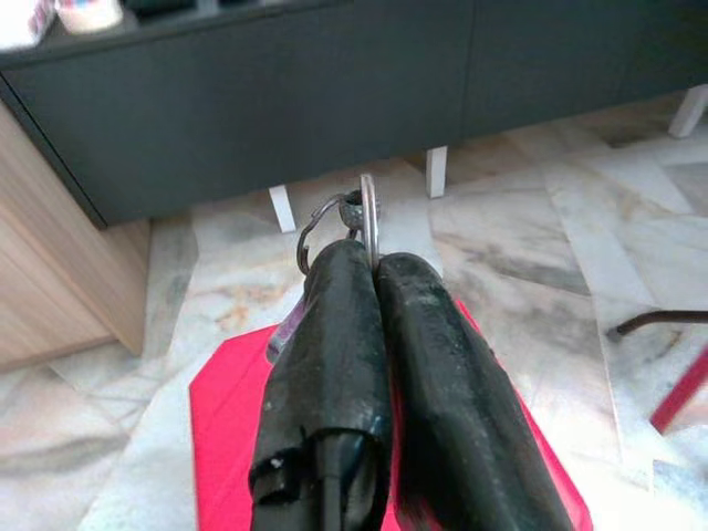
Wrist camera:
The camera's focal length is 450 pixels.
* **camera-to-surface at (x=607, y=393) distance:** 80.7 cm
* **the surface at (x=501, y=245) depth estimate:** 106.7 cm
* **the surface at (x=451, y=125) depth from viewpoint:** 94.2 cm
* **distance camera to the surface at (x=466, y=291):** 98.8 cm
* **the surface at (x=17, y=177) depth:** 69.5 cm
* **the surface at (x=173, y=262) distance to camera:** 113.3 cm
